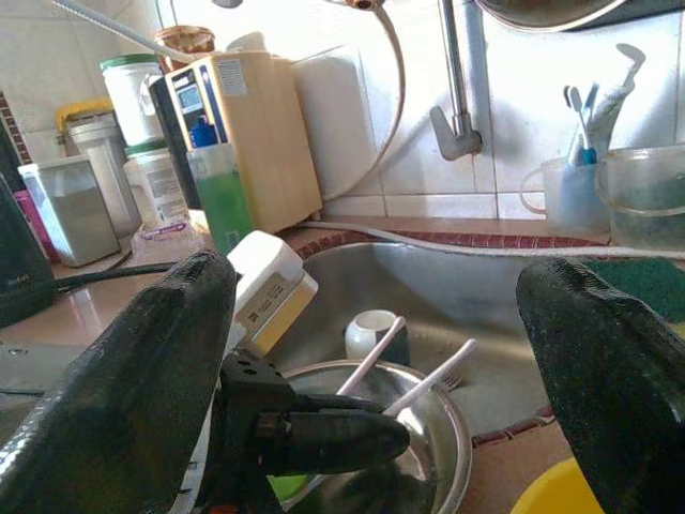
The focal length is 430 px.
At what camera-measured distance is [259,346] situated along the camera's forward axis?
200 mm

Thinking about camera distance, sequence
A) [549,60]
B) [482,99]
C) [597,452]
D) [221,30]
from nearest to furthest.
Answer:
[597,452] → [549,60] → [482,99] → [221,30]

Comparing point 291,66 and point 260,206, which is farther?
point 291,66

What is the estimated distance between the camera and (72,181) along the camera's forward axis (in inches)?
31.41

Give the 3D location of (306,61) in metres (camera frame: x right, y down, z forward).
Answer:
(-0.057, -0.314, 0.710)

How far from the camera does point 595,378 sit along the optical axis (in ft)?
0.230

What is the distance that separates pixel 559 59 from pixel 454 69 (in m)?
0.115

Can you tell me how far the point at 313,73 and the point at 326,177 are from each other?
0.174m

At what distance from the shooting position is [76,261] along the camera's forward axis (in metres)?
0.805

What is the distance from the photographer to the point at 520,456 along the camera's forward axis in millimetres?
217

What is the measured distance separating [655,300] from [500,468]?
6.45 inches

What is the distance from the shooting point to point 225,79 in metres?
0.600

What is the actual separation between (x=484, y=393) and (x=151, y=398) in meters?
0.497

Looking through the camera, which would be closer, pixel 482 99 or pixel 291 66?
pixel 482 99

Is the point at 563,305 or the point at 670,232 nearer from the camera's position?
the point at 563,305

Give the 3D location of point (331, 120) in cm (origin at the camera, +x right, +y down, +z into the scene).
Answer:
(-1.7, -21.8, 71.9)

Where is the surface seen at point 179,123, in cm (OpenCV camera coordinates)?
(-26.7, -21.0, 70.6)

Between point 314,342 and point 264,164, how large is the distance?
0.278m

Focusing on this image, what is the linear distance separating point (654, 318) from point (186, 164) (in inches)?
29.86

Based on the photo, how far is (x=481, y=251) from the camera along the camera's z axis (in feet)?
1.671

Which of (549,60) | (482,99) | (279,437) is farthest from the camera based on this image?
(482,99)

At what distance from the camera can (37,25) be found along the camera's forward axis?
96.5 centimetres

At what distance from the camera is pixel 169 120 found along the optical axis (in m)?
0.728
